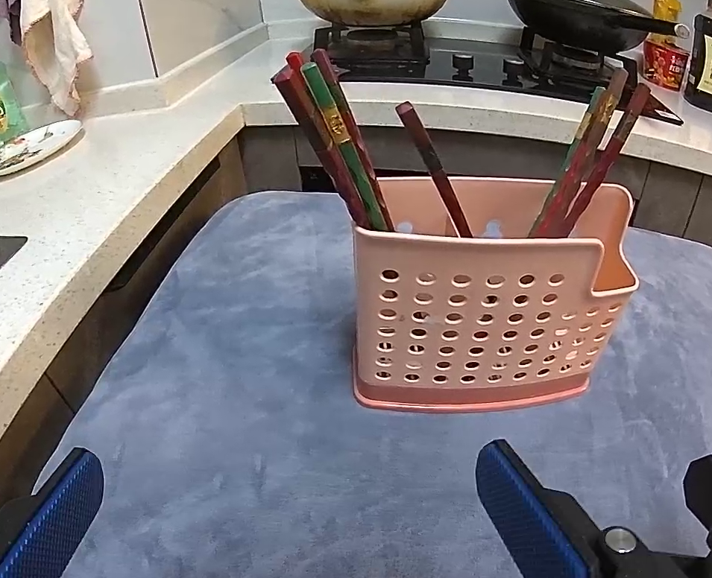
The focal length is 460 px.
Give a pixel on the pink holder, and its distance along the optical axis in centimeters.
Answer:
(490, 321), 25.7 centimeters

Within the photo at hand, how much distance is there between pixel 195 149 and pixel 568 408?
505 mm

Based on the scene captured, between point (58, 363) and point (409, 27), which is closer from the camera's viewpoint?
point (58, 363)

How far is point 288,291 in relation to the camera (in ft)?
1.32

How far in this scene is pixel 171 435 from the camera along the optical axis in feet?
0.95

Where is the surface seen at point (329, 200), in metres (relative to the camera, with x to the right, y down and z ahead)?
(-0.029, -0.102, 0.524)

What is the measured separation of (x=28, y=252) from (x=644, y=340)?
0.60 meters

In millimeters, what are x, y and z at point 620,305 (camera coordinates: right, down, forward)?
(172, 8, 261)

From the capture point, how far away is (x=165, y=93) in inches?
26.10

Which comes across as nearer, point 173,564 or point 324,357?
point 173,564

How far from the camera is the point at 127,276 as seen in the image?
0.42m

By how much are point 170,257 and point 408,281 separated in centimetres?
35.5

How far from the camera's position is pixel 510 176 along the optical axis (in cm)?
68.7

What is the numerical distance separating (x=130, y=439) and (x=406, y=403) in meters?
0.20

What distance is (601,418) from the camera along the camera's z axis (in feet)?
0.99

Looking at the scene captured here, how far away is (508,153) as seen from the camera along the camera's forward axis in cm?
66.2

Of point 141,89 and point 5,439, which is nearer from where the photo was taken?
point 5,439

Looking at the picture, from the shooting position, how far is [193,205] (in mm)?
549
